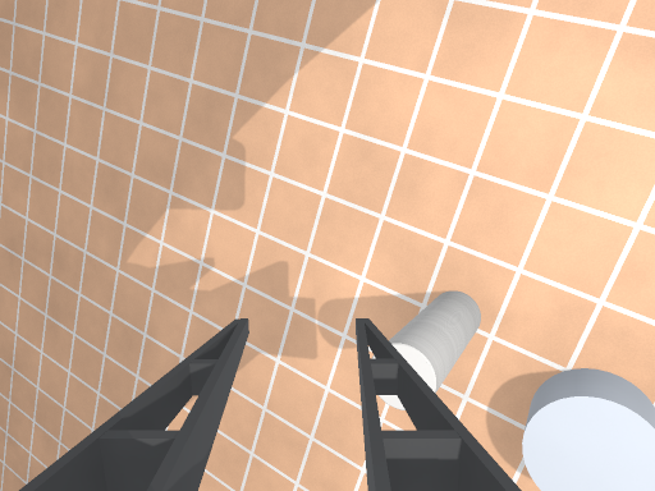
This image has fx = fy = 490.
Operator: quick q: the spot at pixel [498, 368] under 60cm from the cam?
Robot: yes
Operator: Verify: the cap at [590, 434] has smaller depth from the camera than the spot at pixel [422, 104].
Robot: yes
Operator: Range to the cylinder at [436, 339]?
Robot: I'd estimate 19.1cm.
Operator: How distant is the cap at [590, 434] from the spot at pixel [358, 241]?
Robot: Straight line: 14.1cm.
Operator: Looking at this photo, what's the depth of the spot at pixel [26, 344]?
Robot: Depth: 44.1cm.
Operator: What's the depth to the spot at pixel [232, 463]?
Robot: 34.5cm from the camera.
Operator: how far apart the spot at pixel [422, 104] and the cylinder at [436, 339]
Robot: About 12.1cm.
